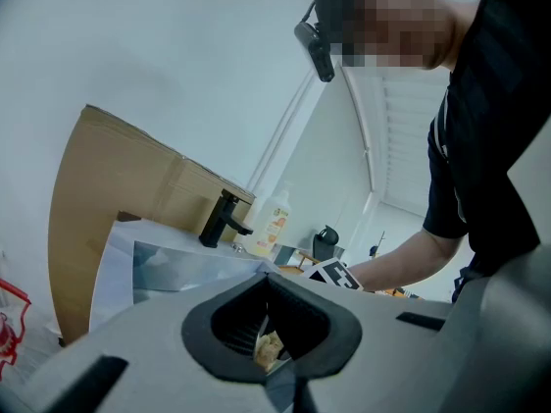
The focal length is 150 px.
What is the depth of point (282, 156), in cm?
63.8
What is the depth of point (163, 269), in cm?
28.8
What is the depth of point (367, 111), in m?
1.611
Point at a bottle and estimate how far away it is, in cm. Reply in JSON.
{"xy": [272, 218], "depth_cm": 51.5}
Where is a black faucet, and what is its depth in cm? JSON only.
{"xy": [222, 217], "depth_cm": 38.1}
